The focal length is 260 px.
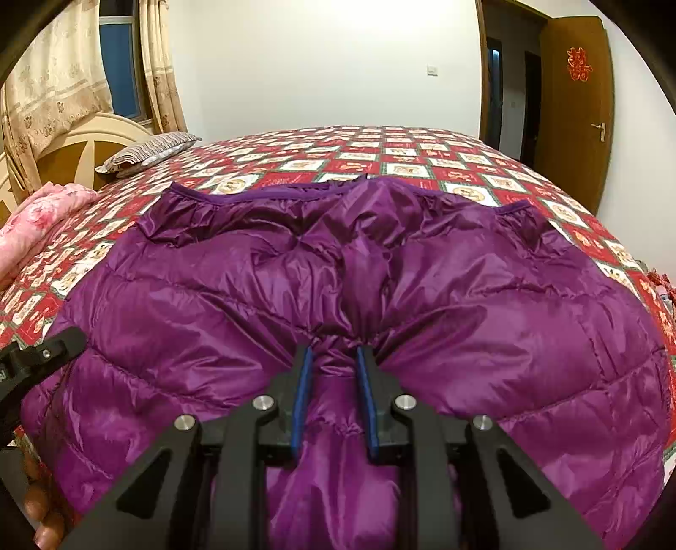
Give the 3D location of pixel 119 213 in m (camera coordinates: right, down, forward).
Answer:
(-0.522, -0.194, 0.467)

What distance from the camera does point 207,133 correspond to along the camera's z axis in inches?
71.20

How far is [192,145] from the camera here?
4.453ft

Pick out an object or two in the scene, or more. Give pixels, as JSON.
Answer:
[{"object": "headboard", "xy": [79, 152]}]

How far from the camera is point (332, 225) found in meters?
0.165

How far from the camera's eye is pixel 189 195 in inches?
8.24

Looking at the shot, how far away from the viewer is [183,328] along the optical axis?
4.59 inches

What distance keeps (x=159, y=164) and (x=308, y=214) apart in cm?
139.3

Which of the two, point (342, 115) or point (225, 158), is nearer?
point (225, 158)

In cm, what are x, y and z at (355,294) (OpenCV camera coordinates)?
(1.3, 0.1, 13.9)

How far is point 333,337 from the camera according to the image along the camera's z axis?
0.135m

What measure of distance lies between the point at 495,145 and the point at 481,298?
4.046 meters

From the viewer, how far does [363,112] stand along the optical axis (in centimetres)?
170.1

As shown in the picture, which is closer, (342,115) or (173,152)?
(173,152)

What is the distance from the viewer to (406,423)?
0.069 m

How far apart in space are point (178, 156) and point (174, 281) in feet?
4.551

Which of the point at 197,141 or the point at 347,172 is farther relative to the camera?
the point at 197,141

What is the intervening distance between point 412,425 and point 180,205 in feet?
0.795
